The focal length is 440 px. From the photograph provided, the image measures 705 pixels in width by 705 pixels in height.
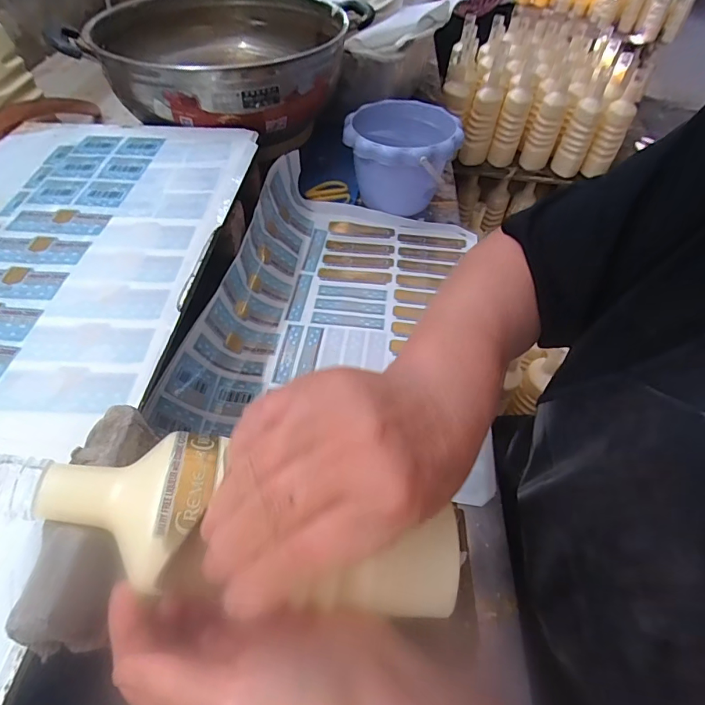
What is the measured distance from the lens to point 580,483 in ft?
0.871

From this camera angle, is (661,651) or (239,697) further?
(661,651)

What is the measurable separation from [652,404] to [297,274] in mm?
424

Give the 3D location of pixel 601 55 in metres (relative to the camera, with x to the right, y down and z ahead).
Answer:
(0.718, -0.856, 1.311)

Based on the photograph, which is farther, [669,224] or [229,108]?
[229,108]

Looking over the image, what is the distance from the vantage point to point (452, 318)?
268mm

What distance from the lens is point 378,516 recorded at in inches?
6.12

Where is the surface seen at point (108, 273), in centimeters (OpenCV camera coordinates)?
(-20.6, -6.6, 37.3)

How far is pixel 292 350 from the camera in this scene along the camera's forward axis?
485 millimetres

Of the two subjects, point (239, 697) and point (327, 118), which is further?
point (327, 118)

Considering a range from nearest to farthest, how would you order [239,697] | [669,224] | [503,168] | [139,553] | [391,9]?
[239,697], [139,553], [669,224], [391,9], [503,168]

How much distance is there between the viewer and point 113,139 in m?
0.519

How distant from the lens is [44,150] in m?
0.502

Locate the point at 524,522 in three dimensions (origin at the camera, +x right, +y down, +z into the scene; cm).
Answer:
(11.5, 11.3, 29.6)

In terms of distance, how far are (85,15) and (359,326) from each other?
1.282 meters

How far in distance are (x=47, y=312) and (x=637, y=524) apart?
0.424m

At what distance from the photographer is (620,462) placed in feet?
0.807

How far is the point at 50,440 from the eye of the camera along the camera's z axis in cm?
27.7

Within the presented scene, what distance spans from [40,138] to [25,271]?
0.247 meters

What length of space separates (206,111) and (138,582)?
19.71 inches

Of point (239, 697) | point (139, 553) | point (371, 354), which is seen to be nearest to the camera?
point (239, 697)

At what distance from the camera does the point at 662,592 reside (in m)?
0.220

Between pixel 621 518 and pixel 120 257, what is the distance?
1.366 feet
